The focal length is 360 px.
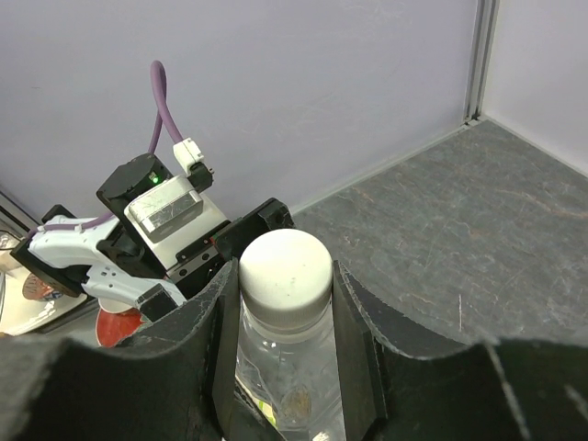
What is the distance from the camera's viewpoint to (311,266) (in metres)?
0.141

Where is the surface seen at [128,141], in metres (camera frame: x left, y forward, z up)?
(0.301, 0.655, 0.147)

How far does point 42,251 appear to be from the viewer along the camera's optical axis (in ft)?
1.570

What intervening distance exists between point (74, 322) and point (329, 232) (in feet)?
1.957

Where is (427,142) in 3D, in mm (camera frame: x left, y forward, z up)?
(-341, 901, 197)

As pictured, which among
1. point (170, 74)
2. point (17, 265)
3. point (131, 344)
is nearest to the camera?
point (131, 344)

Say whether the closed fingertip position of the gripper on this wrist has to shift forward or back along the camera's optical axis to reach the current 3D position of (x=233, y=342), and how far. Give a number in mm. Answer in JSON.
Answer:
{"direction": "back", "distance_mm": 38}

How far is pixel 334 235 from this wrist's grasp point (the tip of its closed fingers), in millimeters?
634

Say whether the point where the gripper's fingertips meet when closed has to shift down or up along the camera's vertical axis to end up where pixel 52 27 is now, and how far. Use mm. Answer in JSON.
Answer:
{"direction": "up", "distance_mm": 297}

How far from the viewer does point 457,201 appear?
75.3 cm

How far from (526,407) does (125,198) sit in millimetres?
310

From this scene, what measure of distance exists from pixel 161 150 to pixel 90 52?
196 millimetres

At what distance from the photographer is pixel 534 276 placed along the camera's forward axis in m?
0.612

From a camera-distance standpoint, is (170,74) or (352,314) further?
(170,74)

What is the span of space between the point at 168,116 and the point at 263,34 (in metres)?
0.450

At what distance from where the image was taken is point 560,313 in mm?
564

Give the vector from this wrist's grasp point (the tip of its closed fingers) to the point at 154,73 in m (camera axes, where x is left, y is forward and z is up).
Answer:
(0.105, 0.127, 0.136)

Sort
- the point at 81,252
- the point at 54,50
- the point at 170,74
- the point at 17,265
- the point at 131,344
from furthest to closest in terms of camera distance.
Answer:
the point at 17,265, the point at 170,74, the point at 54,50, the point at 81,252, the point at 131,344

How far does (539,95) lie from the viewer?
75.6 centimetres

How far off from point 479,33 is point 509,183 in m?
0.342

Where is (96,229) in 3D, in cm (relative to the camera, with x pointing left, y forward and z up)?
(23.5, 42.8, -1.0)

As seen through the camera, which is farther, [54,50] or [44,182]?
[44,182]

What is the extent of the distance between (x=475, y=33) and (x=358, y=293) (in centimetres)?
90.6

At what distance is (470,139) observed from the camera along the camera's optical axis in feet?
2.828

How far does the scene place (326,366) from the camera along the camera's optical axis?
0.640 ft

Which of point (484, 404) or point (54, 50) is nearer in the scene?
point (484, 404)

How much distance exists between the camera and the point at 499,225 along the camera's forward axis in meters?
0.691
